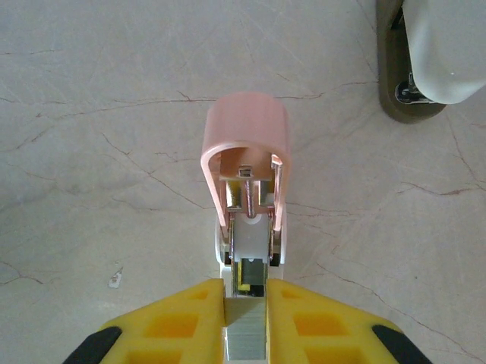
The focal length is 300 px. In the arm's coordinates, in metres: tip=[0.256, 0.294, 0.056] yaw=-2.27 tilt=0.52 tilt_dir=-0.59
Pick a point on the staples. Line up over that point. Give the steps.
Staples: pixel (244, 337)
Going straight down, the gripper lands at: (244, 292)
Offset right in the image ≈ 0.000 m
Offset up in the image ≈ -0.017 m
Image right, in the arm's axes = (cos(yaw), sin(yaw)) = (cos(-2.27), sin(-2.27)) = (-0.644, -0.765)
Image up, in the arm's axes = (-sin(yaw), cos(yaw)) = (0.765, -0.644)
Move = offset right × image right + offset up × image up = 0.000 × (-0.644, -0.765) + (-0.017) × (0.765, -0.644) = (-0.013, 0.011) m
Goal = tip + move = (0.256, 0.294) + (-0.013, 0.011) = (0.243, 0.305) m
Distance to move = √((-0.013)² + 0.011²) = 0.017 m
Lined up already (within 0.02 m)? 0.017 < 0.02, so yes
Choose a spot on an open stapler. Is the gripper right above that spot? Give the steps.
Open stapler: pixel (244, 129)
Going straight down, the gripper lands at: (244, 292)
Offset right in the image ≈ 0.002 m
Offset up in the image ≈ 0.045 m
Image right, in the arm's axes = (cos(yaw), sin(yaw)) = (cos(-2.27), sin(-2.27)) = (-0.644, -0.765)
Image up, in the arm's axes = (-sin(yaw), cos(yaw)) = (0.765, -0.644)
Move = offset right × image right + offset up × image up = 0.002 × (-0.644, -0.765) + 0.045 × (0.765, -0.644) = (0.033, -0.031) m
Goal = tip + move = (0.256, 0.294) + (0.033, -0.031) = (0.289, 0.263) m
Distance to move = √(0.033² + (-0.031)²) = 0.045 m
Lined up (within 0.02 m)? 0.045 ≥ 0.02, so no
